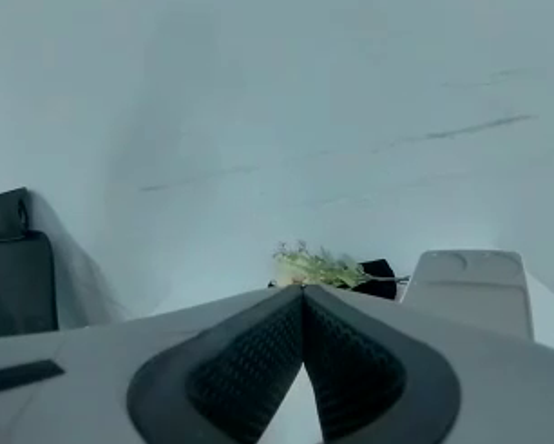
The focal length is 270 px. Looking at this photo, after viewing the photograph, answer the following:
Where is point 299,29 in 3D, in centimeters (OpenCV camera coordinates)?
(4.4, -41.7, 49.8)

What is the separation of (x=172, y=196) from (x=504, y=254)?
75.6 centimetres

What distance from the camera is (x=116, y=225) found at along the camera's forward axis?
0.765m

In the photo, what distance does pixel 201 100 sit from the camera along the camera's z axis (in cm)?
59.3

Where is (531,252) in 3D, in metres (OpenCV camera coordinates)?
(0.681, 0.126, 0.581)

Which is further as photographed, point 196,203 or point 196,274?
point 196,274

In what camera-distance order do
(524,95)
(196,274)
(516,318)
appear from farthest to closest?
(196,274), (524,95), (516,318)

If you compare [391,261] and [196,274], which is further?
[196,274]

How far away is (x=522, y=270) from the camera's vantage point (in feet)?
1.227

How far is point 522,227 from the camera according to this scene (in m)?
0.563

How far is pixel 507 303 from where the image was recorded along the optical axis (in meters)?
0.335

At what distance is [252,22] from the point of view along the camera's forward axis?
508 mm

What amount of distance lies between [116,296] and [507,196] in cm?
117.7

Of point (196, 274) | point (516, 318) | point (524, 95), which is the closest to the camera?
point (516, 318)

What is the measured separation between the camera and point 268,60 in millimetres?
534

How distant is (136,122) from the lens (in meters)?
0.642

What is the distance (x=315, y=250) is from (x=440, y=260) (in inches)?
11.22

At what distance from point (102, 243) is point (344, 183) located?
2.436ft

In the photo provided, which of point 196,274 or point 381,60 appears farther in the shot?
point 196,274

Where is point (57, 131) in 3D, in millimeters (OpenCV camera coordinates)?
(-695, -240, 705)

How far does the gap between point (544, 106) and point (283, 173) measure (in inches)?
26.85

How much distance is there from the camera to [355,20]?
469 mm

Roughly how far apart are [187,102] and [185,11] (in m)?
0.229
